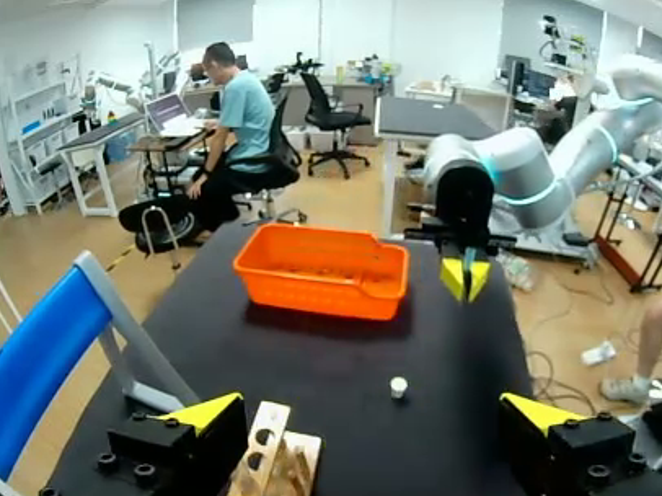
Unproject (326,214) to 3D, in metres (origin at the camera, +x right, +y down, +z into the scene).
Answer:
(-0.031, -0.244, 2.537)

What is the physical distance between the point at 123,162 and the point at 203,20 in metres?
2.768

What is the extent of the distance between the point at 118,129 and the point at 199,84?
292.4 cm

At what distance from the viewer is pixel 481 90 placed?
4098mm

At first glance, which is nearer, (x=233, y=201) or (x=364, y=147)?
(x=233, y=201)

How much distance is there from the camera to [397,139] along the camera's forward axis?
1.712 meters

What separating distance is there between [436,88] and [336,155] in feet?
4.509

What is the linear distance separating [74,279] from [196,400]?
0.754ft

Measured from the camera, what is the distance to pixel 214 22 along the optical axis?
182.47 inches

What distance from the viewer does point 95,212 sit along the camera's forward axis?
275.4 centimetres

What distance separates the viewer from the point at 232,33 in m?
4.707

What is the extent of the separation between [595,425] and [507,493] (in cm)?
39.1

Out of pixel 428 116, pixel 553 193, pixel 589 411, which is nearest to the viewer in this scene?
pixel 553 193

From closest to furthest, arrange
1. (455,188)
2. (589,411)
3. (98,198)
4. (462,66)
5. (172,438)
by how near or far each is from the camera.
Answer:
(172,438), (455,188), (589,411), (98,198), (462,66)

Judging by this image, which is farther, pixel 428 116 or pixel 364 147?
pixel 364 147

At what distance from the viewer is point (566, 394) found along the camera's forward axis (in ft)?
3.825

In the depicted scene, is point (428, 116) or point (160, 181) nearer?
point (428, 116)

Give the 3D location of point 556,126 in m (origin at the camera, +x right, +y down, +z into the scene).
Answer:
(2.933, -1.696, 3.701)

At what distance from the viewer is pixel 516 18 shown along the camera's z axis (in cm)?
367.7

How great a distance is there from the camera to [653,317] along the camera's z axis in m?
0.945

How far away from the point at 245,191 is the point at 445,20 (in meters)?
4.145

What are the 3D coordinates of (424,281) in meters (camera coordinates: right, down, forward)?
(0.186, 0.066, 0.669)

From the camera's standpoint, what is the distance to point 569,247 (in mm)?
1950
